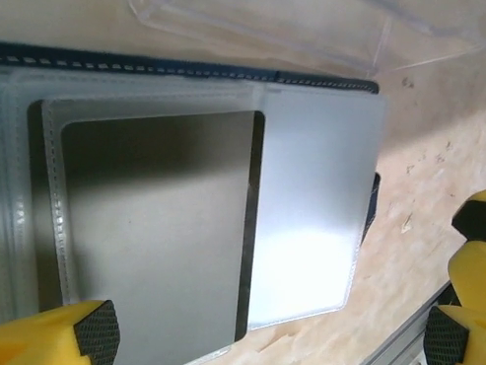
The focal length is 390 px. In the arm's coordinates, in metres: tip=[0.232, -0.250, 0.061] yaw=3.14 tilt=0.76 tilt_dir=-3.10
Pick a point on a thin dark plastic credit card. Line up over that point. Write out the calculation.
Thin dark plastic credit card: pixel (157, 238)
Spot straight below the gripper: (193, 259)
Offset right in the picture ≈ -0.010 m
Offset up in the picture ≈ 0.011 m
Picture right, in the arm's axes = (cos(yaw), sin(yaw)) = (cos(3.14), sin(3.14)) = (-1.000, 0.002)
Picture up, in the arm's axes = (-sin(yaw), cos(yaw)) = (-0.002, -1.000)
Move = offset right · picture right + offset up · picture up = -0.010 · (-1.000, 0.002) + 0.011 · (-0.002, -1.000) = (0.010, -0.011) m
Target = tip + move = (0.232, -0.250) + (0.010, -0.011) = (0.242, -0.261) m
Distance to move = √(0.010² + (-0.011)²) = 0.015 m
Lined up before moving (within 0.02 m)? 0.015 < 0.02, so yes
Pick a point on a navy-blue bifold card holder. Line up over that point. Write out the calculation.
Navy-blue bifold card holder: pixel (315, 197)
Spot straight below the gripper: (193, 259)
Offset right in the picture ≈ 0.050 m
Offset up in the picture ≈ 0.005 m
Picture right, in the arm's axes = (cos(yaw), sin(yaw)) = (cos(3.14), sin(3.14)) = (-1.000, 0.002)
Picture up, in the arm's axes = (-sin(yaw), cos(yaw)) = (-0.002, -1.000)
Move = offset right · picture right + offset up · picture up = 0.050 · (-1.000, 0.002) + 0.005 · (-0.002, -1.000) = (-0.050, -0.005) m
Target = tip + move = (0.232, -0.250) + (-0.050, -0.005) = (0.182, -0.255) m
Distance to move = √((-0.050)² + (-0.005)²) = 0.050 m
Lined up before moving (within 0.02 m)? 0.050 ≥ 0.02, so no
